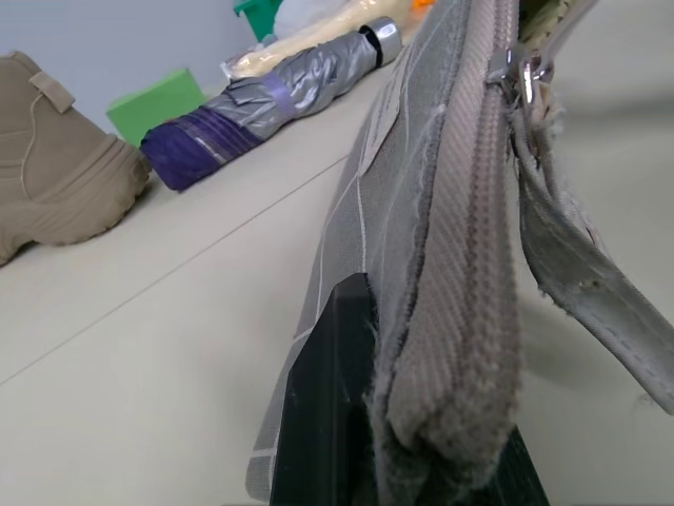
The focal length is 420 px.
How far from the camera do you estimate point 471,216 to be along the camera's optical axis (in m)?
0.058

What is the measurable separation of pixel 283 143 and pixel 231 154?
4.4 cm

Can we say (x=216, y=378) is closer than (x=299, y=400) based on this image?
No

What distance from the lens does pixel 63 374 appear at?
22.2cm

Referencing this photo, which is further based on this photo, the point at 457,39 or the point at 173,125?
the point at 173,125

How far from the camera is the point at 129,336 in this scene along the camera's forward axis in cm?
22.6

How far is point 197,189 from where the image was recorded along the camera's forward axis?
33.3 centimetres

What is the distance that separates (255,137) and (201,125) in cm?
4.3

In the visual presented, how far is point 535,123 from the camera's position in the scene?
0.224 ft

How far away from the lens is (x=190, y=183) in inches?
13.09

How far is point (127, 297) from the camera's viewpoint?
25.5cm

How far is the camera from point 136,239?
313mm

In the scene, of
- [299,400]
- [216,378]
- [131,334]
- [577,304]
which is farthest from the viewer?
[131,334]

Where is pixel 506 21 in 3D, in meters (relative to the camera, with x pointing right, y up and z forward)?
(0.030, 0.042, 0.074)

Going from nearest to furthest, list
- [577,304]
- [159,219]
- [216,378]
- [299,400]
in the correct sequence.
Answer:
1. [299,400]
2. [577,304]
3. [216,378]
4. [159,219]

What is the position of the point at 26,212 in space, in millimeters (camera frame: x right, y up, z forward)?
(-252, 34, 335)

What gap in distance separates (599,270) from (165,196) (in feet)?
1.090

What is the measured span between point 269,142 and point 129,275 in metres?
0.152

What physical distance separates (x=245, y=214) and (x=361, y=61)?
0.600 feet

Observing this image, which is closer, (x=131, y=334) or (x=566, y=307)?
(x=566, y=307)

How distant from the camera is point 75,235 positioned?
1.126ft

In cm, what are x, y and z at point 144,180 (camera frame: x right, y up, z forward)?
(-16.7, 6.4, 36.1)

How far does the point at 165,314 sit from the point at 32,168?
0.196m
